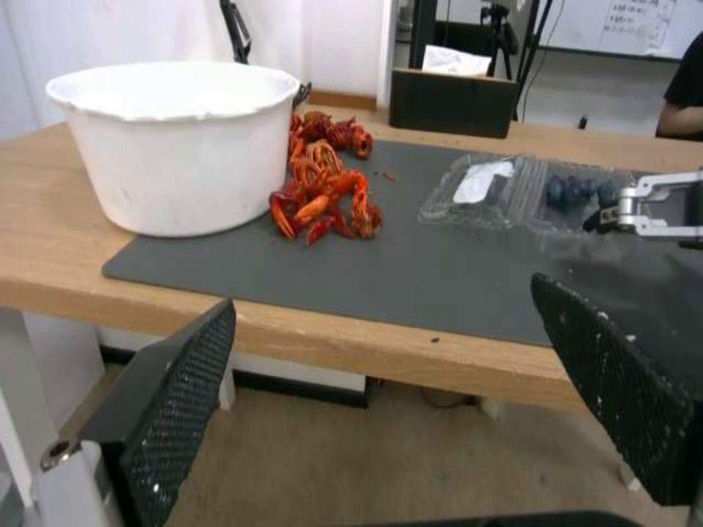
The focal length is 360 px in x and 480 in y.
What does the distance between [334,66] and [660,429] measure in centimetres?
80.7

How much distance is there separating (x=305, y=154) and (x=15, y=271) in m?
0.303

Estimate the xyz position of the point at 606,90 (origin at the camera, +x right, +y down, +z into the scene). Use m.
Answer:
(1.920, -1.003, 2.653)

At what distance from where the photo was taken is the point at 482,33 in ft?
7.143

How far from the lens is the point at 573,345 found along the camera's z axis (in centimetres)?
9.7

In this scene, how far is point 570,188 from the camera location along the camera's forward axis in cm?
42.9

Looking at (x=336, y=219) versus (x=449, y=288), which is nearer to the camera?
(x=449, y=288)

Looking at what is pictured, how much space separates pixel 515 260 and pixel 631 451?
0.277 metres

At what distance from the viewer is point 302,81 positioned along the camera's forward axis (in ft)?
2.676

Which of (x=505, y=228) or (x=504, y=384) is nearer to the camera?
(x=504, y=384)

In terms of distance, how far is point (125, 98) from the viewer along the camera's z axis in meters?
0.397

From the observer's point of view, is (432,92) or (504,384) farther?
(432,92)

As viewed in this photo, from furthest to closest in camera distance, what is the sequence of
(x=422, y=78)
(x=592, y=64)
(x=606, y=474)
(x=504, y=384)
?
(x=592, y=64) > (x=606, y=474) > (x=422, y=78) > (x=504, y=384)

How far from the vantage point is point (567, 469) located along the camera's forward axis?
108.9 centimetres

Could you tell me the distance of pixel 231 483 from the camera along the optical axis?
99.8 centimetres

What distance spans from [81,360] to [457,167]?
4.217ft

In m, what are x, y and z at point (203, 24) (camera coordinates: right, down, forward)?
(-0.336, -0.415, 0.801)

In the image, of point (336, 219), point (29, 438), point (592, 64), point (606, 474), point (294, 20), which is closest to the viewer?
point (336, 219)

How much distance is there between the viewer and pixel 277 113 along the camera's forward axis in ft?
1.061

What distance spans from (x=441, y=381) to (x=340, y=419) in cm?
98.2

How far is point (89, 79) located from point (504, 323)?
0.430 metres

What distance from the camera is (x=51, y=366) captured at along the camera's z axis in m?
1.056

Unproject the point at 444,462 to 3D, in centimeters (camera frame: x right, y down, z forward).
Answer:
(28.2, 44.5, 108.3)
